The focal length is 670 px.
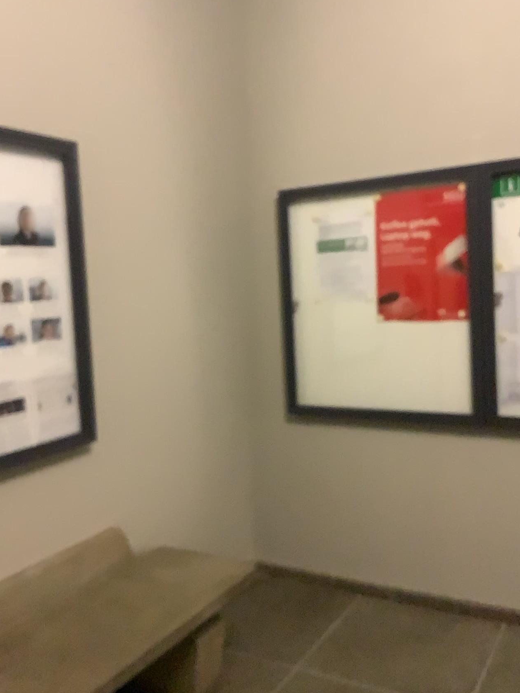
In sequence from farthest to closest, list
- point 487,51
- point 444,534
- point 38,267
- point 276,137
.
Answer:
1. point 276,137
2. point 444,534
3. point 487,51
4. point 38,267

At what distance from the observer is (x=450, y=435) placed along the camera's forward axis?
3021 millimetres

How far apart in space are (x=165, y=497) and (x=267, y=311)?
105 centimetres

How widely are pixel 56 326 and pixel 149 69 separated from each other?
1.25 metres

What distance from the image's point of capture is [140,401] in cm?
289

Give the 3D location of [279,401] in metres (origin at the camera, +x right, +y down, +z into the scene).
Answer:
(0.10, 0.28, 3.45)

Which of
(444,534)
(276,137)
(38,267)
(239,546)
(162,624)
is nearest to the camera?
(162,624)

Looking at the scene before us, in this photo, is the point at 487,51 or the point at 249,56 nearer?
the point at 487,51

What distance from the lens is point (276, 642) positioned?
2867 mm

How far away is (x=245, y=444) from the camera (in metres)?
3.58

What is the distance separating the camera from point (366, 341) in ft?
10.4

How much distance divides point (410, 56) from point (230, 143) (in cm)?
101

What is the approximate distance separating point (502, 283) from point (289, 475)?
1.44 meters

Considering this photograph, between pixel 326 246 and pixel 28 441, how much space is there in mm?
1646

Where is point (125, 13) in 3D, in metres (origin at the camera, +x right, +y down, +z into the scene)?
(-0.56, -1.39, 2.76)

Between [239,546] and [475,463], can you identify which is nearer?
[475,463]

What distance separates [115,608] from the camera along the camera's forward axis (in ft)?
7.59

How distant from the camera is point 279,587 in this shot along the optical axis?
3383 mm

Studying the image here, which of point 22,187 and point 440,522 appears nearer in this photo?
point 22,187

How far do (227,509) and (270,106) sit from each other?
6.81 feet

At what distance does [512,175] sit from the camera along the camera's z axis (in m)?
2.75

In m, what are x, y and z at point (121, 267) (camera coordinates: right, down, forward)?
(-0.58, -0.33, 2.79)

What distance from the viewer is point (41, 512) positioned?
7.92 ft
